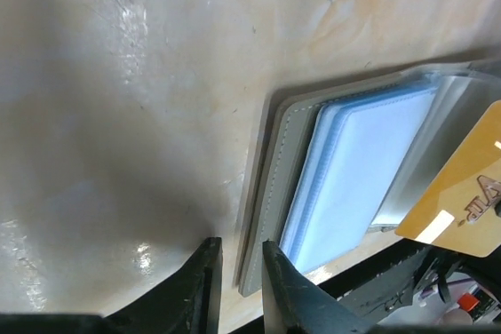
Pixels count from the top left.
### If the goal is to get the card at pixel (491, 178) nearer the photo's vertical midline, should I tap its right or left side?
right

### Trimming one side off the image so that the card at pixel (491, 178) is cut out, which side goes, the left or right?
right

